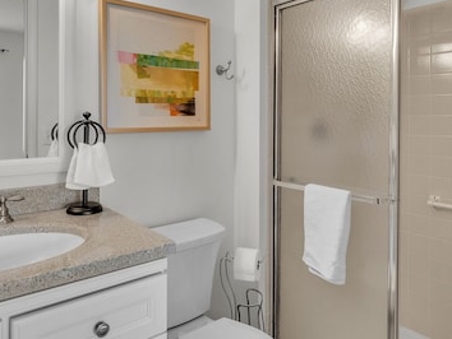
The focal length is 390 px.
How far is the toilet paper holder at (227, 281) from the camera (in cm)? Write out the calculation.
Opposite edges: (233, 255), (249, 325)
True span ≈ 36.6 cm
Span in pixels = sqrt((249 - 233)^2 + (325 - 255)^2) = 72 px
Distance from the camera = focal length * true span / span in pixels = 390 * 36.6 / 72 = 198.2 cm
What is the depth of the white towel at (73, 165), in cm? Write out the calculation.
Opposite edges: (75, 148), (85, 189)
True span ≈ 15.4 cm
Span in pixels = sqrt((85 - 75)^2 + (189 - 148)^2) = 42 px
Distance from the camera = focal length * true span / span in pixels = 390 * 15.4 / 42 = 143.0 cm
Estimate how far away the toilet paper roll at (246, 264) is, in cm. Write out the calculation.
Opposite edges: (246, 247), (246, 282)
True span ≈ 16.0 cm
Span in pixels = 282 - 247 = 35 px
Distance from the camera = focal length * true span / span in pixels = 390 * 16.0 / 35 = 178.3 cm
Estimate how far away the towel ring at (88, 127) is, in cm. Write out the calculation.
Opposite edges: (66, 133), (106, 133)
True span ≈ 15.8 cm
Span in pixels = 106 - 66 = 40 px
Distance from the camera = focal length * true span / span in pixels = 390 * 15.8 / 40 = 154.1 cm
